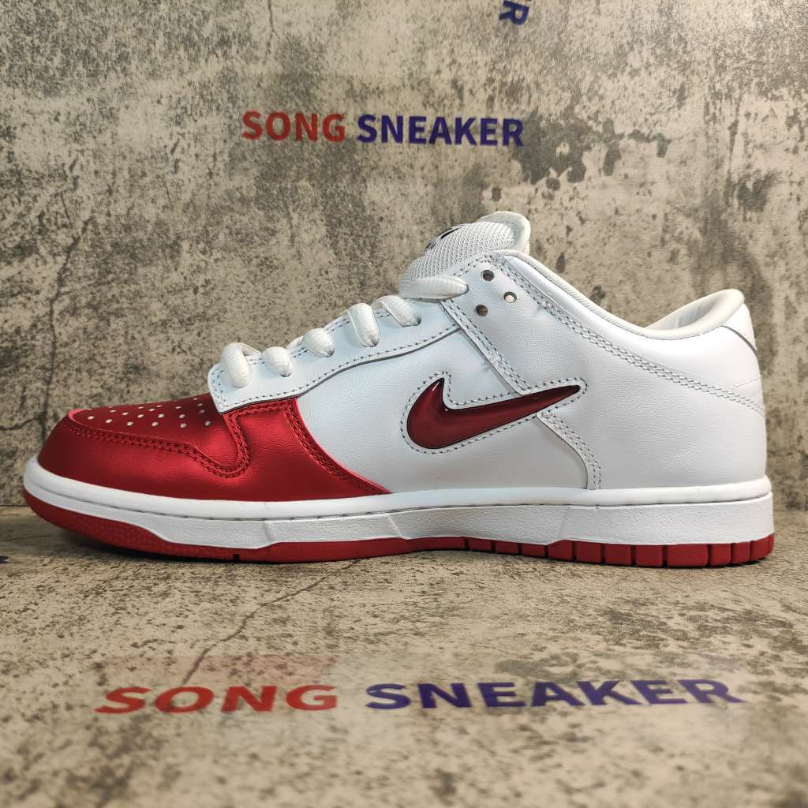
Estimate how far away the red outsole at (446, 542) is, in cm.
32.1
